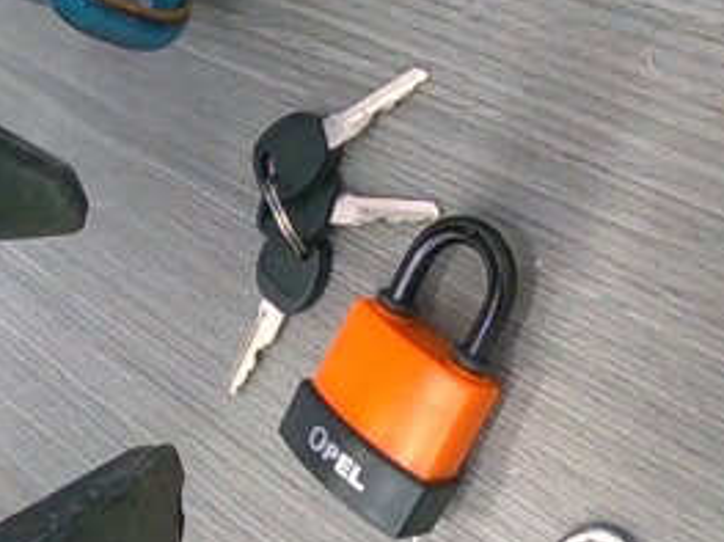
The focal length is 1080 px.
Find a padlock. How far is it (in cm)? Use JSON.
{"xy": [384, 427], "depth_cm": 25.0}
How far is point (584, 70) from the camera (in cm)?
24.1
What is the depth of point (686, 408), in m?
0.231
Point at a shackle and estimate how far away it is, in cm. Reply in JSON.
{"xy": [444, 235], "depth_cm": 25.2}
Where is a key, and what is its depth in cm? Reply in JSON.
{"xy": [298, 147], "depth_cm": 27.7}
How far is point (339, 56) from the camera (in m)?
0.280
